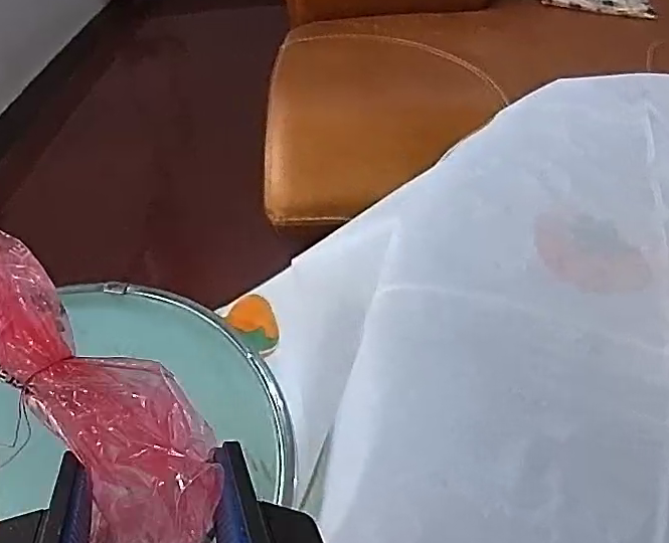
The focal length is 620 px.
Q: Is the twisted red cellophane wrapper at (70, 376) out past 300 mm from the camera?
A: no
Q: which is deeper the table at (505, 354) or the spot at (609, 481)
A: table at (505, 354)
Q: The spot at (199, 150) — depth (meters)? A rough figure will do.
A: 1.56
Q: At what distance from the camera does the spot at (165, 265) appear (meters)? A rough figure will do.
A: 1.24
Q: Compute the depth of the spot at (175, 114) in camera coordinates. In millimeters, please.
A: 1724
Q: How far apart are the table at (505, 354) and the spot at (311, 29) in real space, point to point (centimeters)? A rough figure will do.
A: 95
